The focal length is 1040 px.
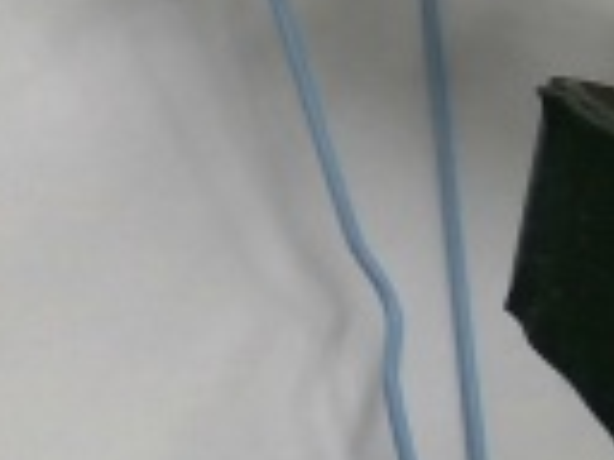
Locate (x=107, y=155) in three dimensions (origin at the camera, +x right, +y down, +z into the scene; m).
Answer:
(-0.057, -0.021, 0.292)

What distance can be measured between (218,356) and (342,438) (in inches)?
1.51

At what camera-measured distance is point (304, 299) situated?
0.293 meters

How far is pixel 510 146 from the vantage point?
35.6cm

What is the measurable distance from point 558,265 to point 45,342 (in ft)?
0.563

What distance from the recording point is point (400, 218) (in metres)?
0.322

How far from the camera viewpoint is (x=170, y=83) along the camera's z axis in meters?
0.315

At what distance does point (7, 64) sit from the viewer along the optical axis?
0.295 metres

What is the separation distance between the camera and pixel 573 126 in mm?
109

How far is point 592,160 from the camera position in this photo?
4.19 inches

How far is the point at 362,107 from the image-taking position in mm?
340

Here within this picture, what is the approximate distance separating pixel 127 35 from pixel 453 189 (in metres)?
0.112

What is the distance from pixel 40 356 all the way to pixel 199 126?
9.2cm

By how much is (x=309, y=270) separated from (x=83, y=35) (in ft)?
0.325

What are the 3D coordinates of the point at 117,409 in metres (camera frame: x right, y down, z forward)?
(-0.047, 0.045, 0.253)

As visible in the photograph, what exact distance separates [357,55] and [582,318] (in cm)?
25.3

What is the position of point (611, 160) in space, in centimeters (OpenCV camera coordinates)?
(2.8, -0.6, 10.4)

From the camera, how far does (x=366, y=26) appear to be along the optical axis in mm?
361
